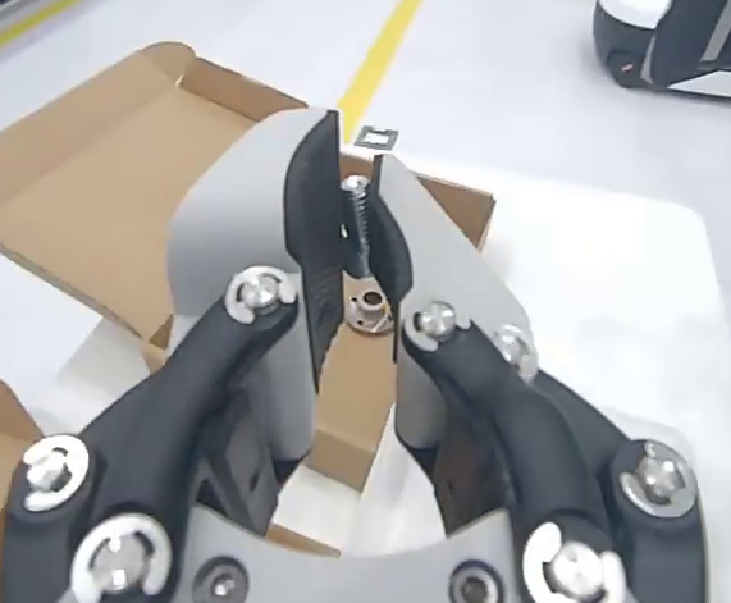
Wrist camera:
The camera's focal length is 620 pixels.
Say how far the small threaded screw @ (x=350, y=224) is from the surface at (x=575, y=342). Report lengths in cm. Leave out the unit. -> 53.6
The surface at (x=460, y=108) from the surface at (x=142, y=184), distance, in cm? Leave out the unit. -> 157.2
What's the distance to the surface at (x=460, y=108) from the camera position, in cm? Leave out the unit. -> 198.5
